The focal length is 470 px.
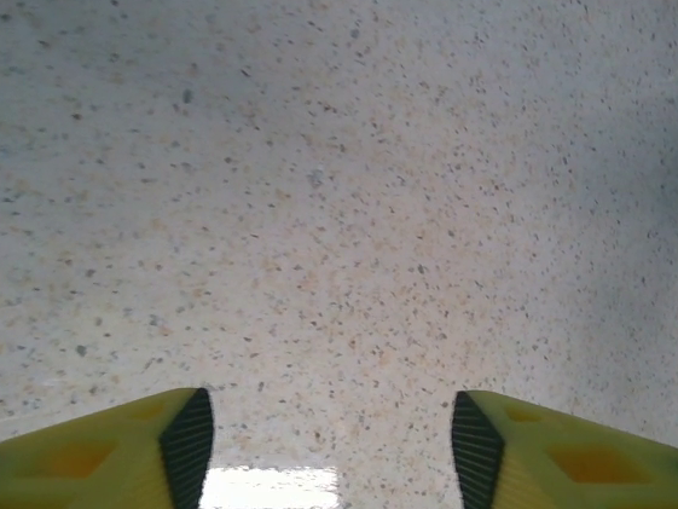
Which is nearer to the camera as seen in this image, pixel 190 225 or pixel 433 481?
pixel 190 225

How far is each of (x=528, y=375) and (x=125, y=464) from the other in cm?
26.3

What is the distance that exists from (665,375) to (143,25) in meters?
0.40

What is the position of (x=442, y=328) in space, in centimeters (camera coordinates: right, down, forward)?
(5.4, 3.9, 25.0)

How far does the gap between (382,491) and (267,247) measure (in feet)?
0.45

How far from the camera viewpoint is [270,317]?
205mm

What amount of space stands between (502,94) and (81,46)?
0.21 metres

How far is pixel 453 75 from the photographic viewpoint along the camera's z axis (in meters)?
0.24

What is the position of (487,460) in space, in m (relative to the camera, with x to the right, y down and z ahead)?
(0.026, 0.036, 0.083)

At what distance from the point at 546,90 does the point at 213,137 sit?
0.660 ft

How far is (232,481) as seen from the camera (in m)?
0.20

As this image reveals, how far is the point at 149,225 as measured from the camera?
0.18m

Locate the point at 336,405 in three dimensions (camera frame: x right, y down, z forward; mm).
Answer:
(-1, 71, 223)

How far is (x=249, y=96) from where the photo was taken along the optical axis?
0.20 metres

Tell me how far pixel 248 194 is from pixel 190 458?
12.7 centimetres

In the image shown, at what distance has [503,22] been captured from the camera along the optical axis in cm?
25.9

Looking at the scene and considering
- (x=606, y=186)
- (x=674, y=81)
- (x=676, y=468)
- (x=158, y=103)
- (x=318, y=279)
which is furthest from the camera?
(x=674, y=81)

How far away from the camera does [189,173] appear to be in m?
0.19

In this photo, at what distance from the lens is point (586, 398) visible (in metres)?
0.31

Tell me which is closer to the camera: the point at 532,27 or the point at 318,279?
the point at 318,279

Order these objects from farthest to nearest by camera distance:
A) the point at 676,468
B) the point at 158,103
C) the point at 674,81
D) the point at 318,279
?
the point at 674,81
the point at 318,279
the point at 158,103
the point at 676,468

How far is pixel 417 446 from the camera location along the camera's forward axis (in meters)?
0.25

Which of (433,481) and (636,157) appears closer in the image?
(433,481)
